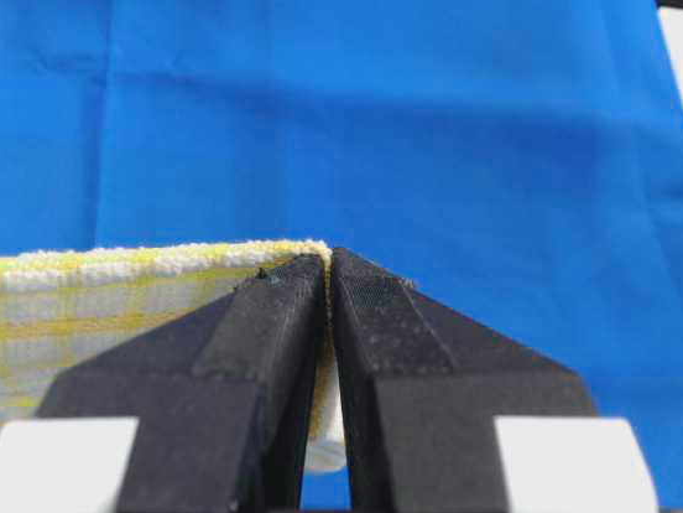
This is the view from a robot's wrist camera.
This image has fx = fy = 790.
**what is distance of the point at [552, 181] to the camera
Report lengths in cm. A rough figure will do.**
38 cm

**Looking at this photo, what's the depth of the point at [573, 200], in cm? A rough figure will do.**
38 cm

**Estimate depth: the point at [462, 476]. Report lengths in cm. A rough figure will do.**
7 cm

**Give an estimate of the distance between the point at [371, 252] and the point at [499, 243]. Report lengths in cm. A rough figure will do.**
6 cm

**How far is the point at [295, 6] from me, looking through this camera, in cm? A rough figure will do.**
40 cm

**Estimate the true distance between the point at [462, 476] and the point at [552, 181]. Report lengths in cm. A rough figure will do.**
33 cm

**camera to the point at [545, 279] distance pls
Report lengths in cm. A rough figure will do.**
36 cm

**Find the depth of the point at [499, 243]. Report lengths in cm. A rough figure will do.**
36 cm

